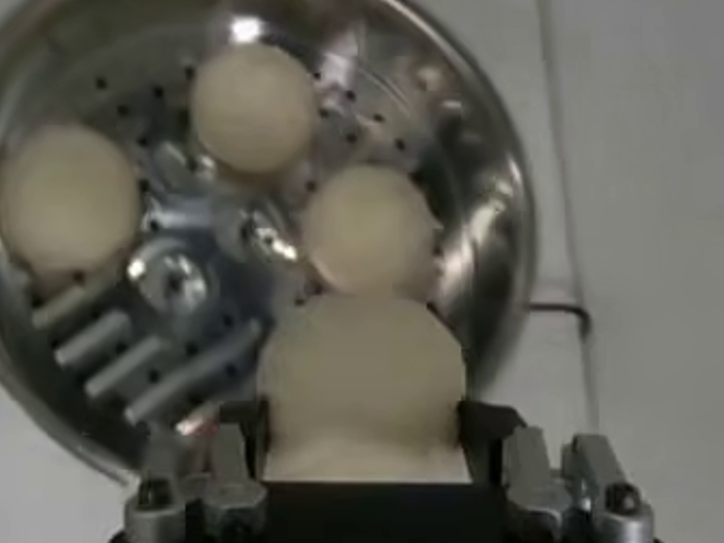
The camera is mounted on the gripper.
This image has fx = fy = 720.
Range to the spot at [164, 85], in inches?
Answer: ~16.8 inches
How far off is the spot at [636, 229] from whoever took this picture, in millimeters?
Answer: ~575 millimeters
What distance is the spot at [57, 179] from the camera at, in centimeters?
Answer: ~35.9 centimeters
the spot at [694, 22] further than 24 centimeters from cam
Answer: yes
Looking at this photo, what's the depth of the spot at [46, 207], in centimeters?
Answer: ~35.4 centimeters
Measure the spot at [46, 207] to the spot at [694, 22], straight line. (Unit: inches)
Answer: ~18.3 inches
